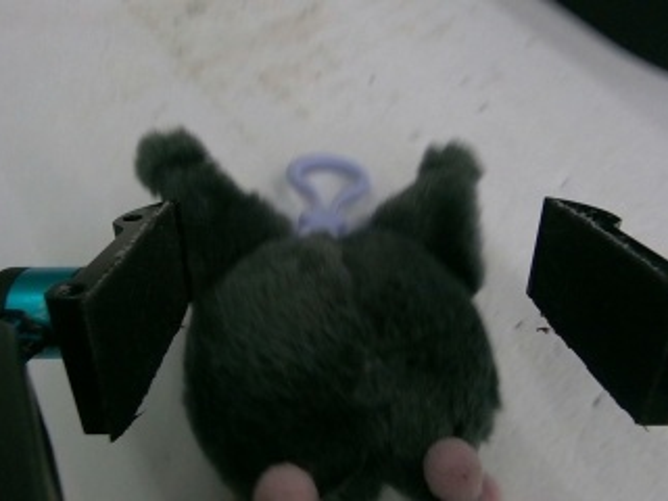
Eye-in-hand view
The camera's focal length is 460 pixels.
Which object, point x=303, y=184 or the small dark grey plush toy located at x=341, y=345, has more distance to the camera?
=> point x=303, y=184
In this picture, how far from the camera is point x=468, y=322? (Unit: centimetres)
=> 8.8
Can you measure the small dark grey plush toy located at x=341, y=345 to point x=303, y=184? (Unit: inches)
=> 3.7
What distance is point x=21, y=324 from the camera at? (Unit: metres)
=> 0.072
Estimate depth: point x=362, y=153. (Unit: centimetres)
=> 16.3
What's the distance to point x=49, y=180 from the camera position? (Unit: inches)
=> 5.8
